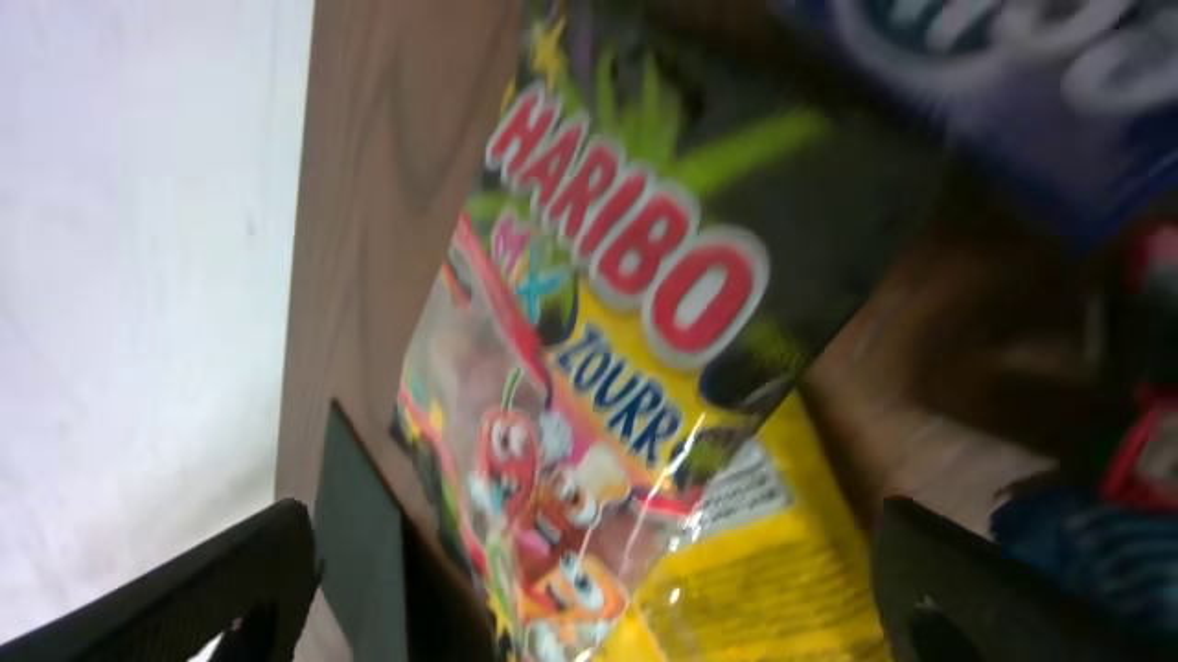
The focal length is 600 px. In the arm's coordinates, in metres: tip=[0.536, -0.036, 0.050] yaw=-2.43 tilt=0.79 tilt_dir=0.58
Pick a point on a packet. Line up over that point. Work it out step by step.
Packet: at (692, 212)
Where the gripper would land: (655, 499)
Error right in the image ≈ -0.006 m (measured parallel to the ground, though from here the point appears right of the landing spot)
Error up in the image ≈ 0.049 m
Image right, in the arm's axes = (cos(yaw), sin(yaw)) = (cos(-2.43), sin(-2.43)) = (-0.757, -0.653)
Image up, in the arm's axes = (-sin(yaw), cos(yaw)) = (0.653, -0.757)
Move = error right · image right + error up · image up = -0.006 · (-0.757, -0.653) + 0.049 · (0.653, -0.757) = (0.037, -0.033) m
New position = tip + move = (0.536, -0.036) + (0.037, -0.033) = (0.573, -0.069) m
Length of the move = √(0.037² + (-0.033)²) = 0.050 m
Lined up already (within 0.02 m)? 0.050 ≥ 0.02, so no
